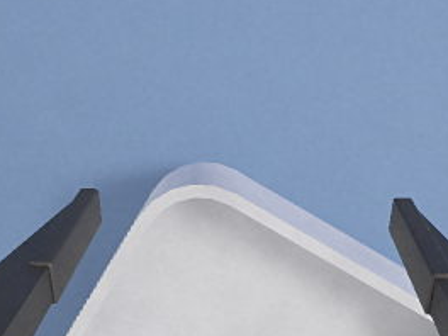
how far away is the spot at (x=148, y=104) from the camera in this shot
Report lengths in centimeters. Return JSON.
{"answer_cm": 29.1}
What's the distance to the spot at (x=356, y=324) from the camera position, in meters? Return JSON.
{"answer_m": 0.323}
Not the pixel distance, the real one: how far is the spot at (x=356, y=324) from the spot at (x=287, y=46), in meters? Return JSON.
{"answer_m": 0.188}
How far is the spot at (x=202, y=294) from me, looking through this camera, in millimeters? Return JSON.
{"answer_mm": 319}
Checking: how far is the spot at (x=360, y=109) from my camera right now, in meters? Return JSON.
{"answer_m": 0.289}
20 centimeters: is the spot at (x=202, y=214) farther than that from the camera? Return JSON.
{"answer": true}
